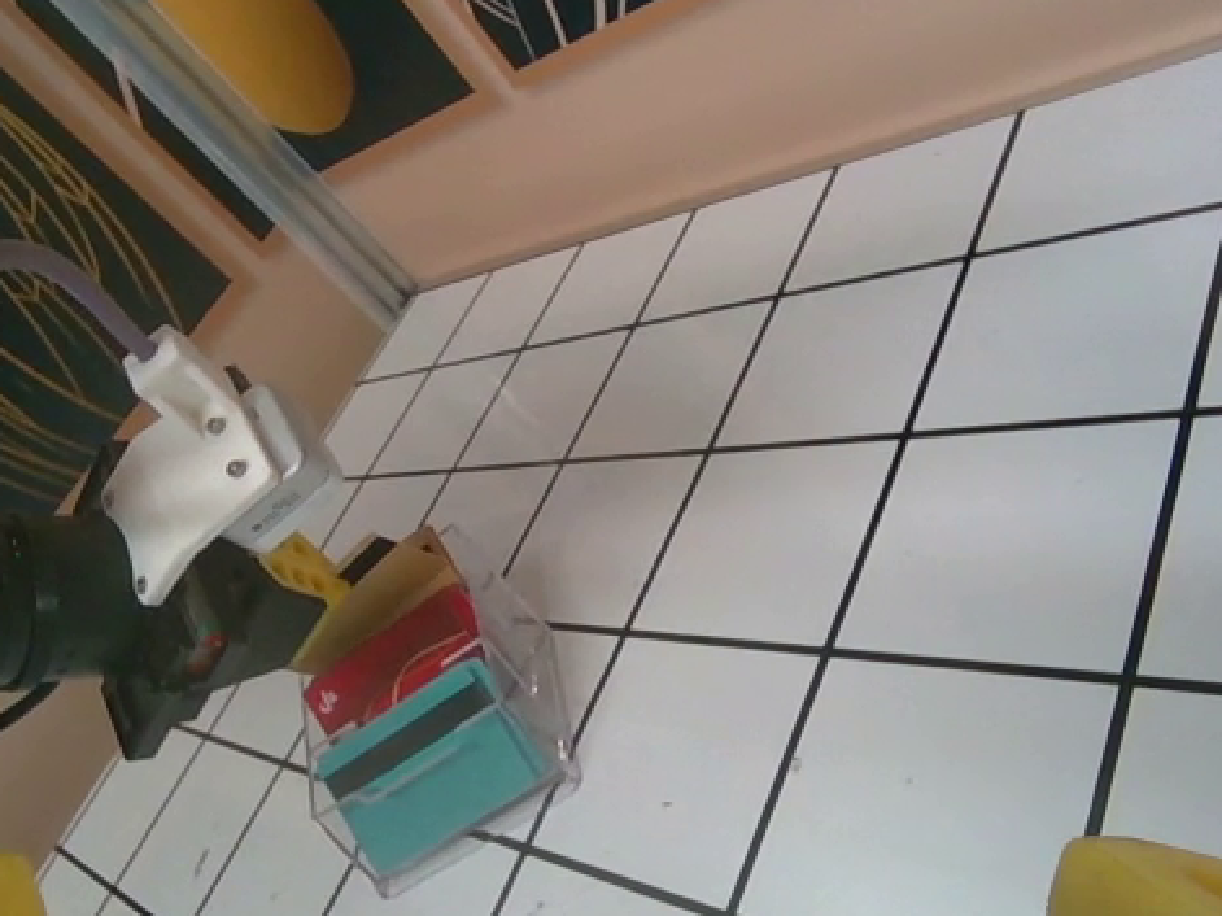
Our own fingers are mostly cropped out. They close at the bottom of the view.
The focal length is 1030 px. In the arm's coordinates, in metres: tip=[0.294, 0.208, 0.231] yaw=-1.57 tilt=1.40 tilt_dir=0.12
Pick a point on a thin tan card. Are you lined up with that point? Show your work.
Thin tan card: pixel (372, 585)
Spot straight below the gripper: below the picture
Offset right in the picture ~ -0.191 m
Offset up in the picture ~ 0.292 m
Picture right, in the arm's axes = (cos(yaw), sin(yaw)) = (cos(-1.57), sin(-1.57)) = (0.001, -1.000)
Picture up, in the arm's axes = (-sin(yaw), cos(yaw)) = (1.000, 0.001)
Move = offset right * picture right + offset up * picture up = -0.191 * (0.001, -1.000) + 0.292 * (1.000, 0.001) = (0.292, 0.191) m
Target = tip + move = (0.294, 0.208) + (0.292, 0.191) = (0.586, 0.399) m
Distance to move = sqrt(0.292**2 + 0.191**2) = 0.349 m
Lined up (within 0.02 m)? 0.349 >= 0.02, so no
